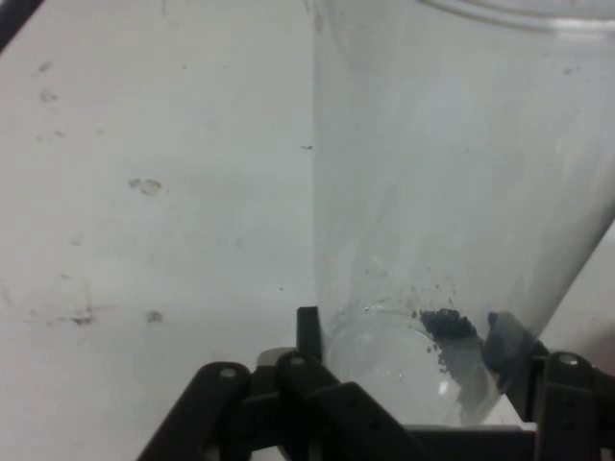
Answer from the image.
1. Depth of the point at (254, 341) from the viewer? Answer in cm. Round it.
29 cm
2. Tell me if the point at (551, 420) is nearer to the camera than 20 cm. Return a boolean.
true
3. How long would a straight line from the point at (241, 427) to the point at (1, 225) be? Answer in cm. Round it.
27 cm
